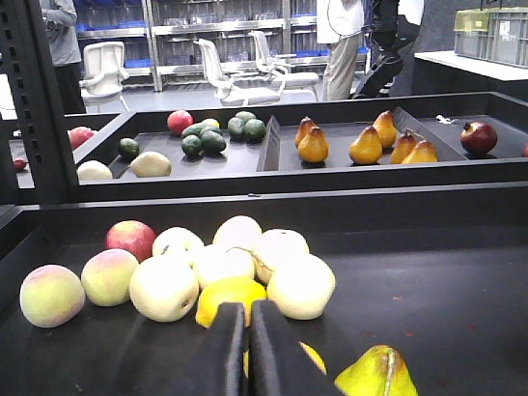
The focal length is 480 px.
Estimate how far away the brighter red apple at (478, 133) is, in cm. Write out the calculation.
Real size ~ 7.4 cm
Edge pixels: (478, 122), (478, 154)
Apparent size = 154 - 122 = 32 px
Distance = focal length * real size / apparent size = 480 * 7.4 / 32 = 111.0 cm
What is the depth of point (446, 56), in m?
2.644
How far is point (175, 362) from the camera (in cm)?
54.1
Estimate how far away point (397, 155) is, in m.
1.053
